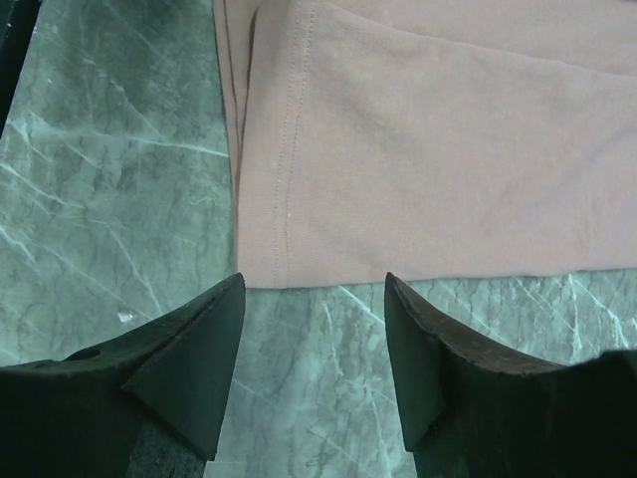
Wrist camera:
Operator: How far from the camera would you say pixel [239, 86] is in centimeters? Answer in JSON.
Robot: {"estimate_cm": 19.2}
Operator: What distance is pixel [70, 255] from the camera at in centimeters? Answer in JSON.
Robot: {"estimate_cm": 18.6}
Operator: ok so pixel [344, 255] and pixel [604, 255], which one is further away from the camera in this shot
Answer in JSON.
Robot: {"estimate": "pixel [604, 255]"}
